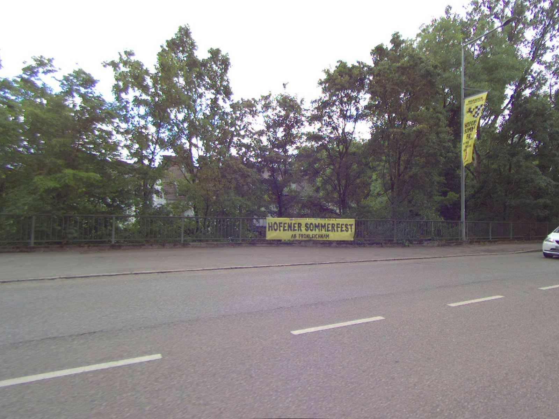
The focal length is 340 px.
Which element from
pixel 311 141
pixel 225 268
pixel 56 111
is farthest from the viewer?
pixel 311 141

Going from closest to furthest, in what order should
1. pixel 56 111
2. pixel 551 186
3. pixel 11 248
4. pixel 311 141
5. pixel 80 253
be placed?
pixel 80 253 < pixel 11 248 < pixel 56 111 < pixel 311 141 < pixel 551 186

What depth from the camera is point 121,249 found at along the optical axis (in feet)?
38.0

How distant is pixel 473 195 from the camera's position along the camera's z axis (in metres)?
31.1

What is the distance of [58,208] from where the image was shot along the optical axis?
12.0 m

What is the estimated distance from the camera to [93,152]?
503 inches

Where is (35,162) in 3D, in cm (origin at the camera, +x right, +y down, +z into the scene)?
(-1011, -185, 1472)

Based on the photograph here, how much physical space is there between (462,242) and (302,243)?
8.44 meters

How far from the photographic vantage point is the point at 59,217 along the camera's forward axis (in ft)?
45.6

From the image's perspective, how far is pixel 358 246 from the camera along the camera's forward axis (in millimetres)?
13942

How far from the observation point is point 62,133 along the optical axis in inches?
525

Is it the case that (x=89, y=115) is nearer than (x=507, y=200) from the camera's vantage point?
Yes

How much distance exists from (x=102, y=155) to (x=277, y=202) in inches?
365

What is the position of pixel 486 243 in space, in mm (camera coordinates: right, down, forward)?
(10285, 1601, 16615)

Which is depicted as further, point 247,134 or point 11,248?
point 247,134

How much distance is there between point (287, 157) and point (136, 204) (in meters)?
7.26

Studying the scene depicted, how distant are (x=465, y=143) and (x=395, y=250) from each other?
8350 millimetres

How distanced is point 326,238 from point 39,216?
10823 mm

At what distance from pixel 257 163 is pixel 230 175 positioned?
3.94 m

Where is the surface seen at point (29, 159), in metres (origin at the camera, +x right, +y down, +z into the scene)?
(-10.18, -1.96, 14.48)

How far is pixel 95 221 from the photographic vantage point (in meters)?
13.3

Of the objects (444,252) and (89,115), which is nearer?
(444,252)

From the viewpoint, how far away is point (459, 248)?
45.8ft
